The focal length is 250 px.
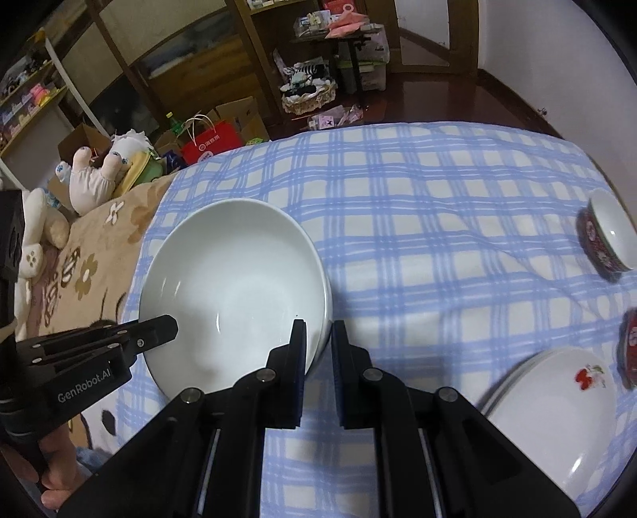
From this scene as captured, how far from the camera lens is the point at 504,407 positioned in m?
0.12

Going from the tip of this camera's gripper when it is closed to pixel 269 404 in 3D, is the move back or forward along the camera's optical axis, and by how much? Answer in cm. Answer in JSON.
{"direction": "back", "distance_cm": 6.1}

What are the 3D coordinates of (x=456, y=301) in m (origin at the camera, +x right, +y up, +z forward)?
(0.115, -0.030, 0.180)

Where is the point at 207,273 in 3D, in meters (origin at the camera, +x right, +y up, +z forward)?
(-0.085, -0.007, 0.175)

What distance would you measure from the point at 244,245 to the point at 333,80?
1.26 metres

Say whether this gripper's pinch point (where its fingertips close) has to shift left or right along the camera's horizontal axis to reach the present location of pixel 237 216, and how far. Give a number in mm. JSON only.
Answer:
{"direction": "left", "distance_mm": 54}

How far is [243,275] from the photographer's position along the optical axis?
0.585 ft

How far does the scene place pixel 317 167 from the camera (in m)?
0.30

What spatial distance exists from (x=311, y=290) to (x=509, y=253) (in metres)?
0.20

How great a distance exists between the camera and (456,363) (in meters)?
0.17

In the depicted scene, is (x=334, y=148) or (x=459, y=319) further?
(x=334, y=148)

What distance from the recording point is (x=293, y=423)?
0.06 meters

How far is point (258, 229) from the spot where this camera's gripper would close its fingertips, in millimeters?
76

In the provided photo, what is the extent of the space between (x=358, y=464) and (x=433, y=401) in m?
0.15

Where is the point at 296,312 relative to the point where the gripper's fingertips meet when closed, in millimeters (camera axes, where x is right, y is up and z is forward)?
(-15, 5, 31)

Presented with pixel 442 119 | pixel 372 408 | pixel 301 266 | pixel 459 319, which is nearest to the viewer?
pixel 372 408

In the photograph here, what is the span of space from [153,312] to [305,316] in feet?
0.37

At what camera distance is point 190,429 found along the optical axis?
1.95 inches

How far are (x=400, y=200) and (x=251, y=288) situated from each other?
7.17 inches

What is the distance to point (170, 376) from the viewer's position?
131 millimetres

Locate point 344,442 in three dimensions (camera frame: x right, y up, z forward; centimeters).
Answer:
(2.2, -14.5, 16.2)

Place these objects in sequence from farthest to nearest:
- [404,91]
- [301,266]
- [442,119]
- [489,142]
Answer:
1. [404,91]
2. [442,119]
3. [489,142]
4. [301,266]

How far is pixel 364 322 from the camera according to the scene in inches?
7.61

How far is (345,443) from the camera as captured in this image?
162mm

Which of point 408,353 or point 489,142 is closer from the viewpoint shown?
point 408,353

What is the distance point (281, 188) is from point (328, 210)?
82 millimetres
